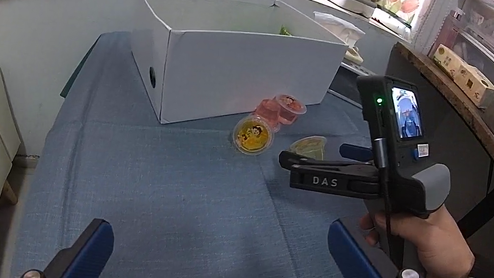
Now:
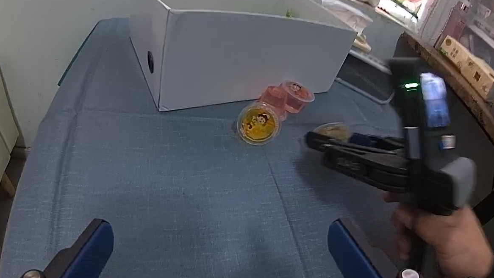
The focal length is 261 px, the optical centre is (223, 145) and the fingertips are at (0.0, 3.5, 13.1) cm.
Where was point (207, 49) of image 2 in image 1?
[205, 67]
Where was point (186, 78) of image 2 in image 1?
[186, 93]
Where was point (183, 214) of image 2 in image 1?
[183, 219]
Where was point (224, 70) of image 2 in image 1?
[221, 85]
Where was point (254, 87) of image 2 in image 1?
[250, 100]
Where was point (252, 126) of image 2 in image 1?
[247, 137]
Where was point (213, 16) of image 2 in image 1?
[211, 35]
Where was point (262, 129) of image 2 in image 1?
[256, 140]
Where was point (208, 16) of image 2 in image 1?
[207, 36]
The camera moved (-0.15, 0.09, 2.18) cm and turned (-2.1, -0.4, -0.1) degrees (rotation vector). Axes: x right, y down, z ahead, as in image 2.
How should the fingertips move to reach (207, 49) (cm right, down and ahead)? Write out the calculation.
Match in image 1: (205, 67)
Lens distortion: small
Without the rotation = (205, 67) rotated by (2.1, 0.4, 0.1) degrees = (207, 56)
Disparity in y = 56 − 49 = 7 px, too small to triangulate
Estimated depth ≈ 25.2 cm
Right of the camera ≈ -1.6 cm
Down from the camera ≈ -9.7 cm
Offset = (right, down, depth) − fingertips = (-1.6, -9.7, 25.2) − (0.0, 3.5, 13.1) = (-1.6, -13.2, 12.1) cm
Would closing now pinch that exact spot? no
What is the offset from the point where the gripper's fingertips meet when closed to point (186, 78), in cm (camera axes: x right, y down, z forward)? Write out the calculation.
Match in image 1: (186, 93)
Lens distortion: small
Without the rotation = (186, 93) rotated by (2.1, 0.4, 0.1) degrees = (188, 83)
Disparity in y = 83 − 78 = 5 px, too small to triangulate
Estimated depth ≈ 26.9 cm
Right of the camera ≈ -3.9 cm
Down from the camera ≈ -7.1 cm
Offset = (right, down, depth) − fingertips = (-3.9, -7.1, 26.9) − (0.0, 3.5, 13.1) = (-3.9, -10.6, 13.8) cm
Would closing now pinch that exact spot? no
